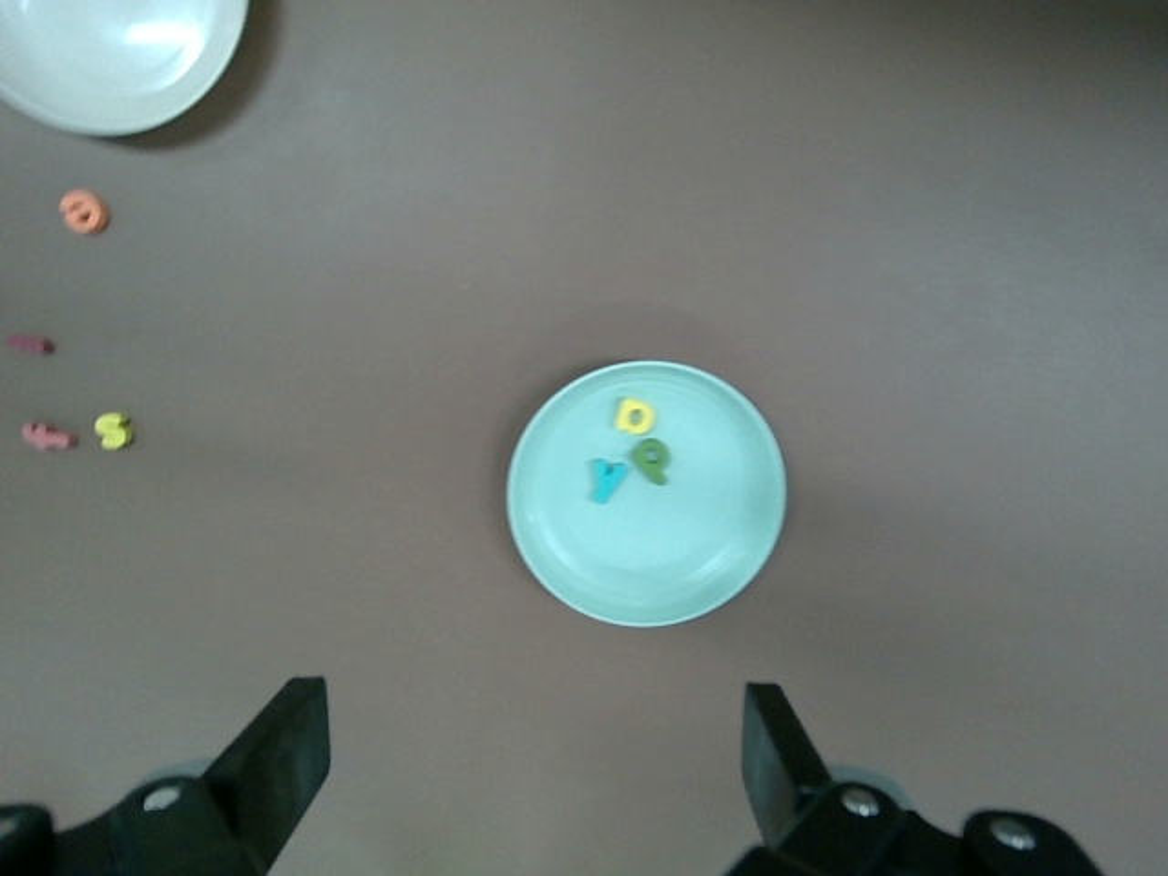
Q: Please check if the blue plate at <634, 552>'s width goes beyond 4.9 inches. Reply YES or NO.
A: YES
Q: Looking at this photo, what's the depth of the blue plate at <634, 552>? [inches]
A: 21.2 inches
